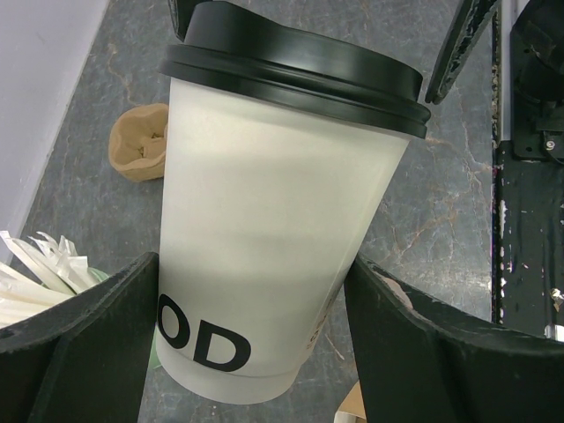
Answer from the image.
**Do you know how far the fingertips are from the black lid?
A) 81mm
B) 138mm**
A

